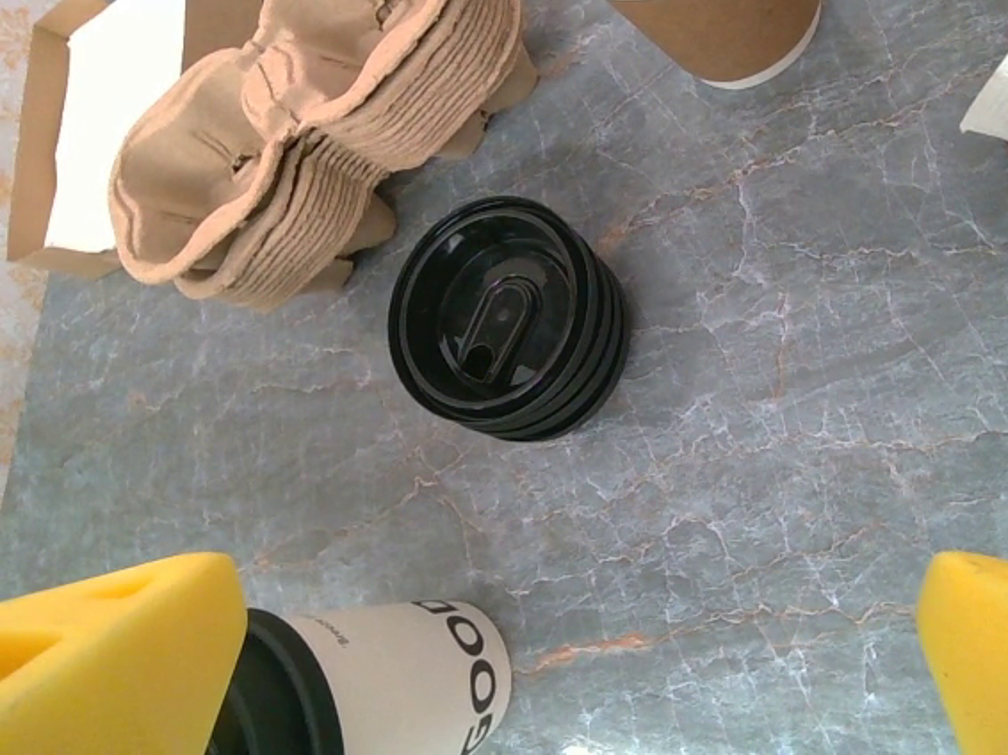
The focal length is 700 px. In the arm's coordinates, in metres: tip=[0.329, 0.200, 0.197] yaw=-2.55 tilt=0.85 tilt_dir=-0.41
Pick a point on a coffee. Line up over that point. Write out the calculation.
Coffee: pixel (401, 677)
Where the gripper would land: (847, 523)
Offset right in the picture ≈ -0.139 m
Offset up in the picture ≈ -0.052 m
Picture right, in the arm's axes = (cos(yaw), sin(yaw)) = (cos(-2.55), sin(-2.55)) = (-0.830, -0.558)
Picture up, in the arm's axes = (-sin(yaw), cos(yaw)) = (0.558, -0.830)
Move = offset right * picture right + offset up * picture up = -0.139 * (-0.830, -0.558) + (-0.052) * (0.558, -0.830) = (0.086, 0.121) m
Target = tip + move = (0.329, 0.200) + (0.086, 0.121) = (0.415, 0.321) m
Distance to move = sqrt(0.086^2 + 0.121^2) = 0.148 m
Lined up to begin with (within 0.02 m)? 0.148 >= 0.02, so no
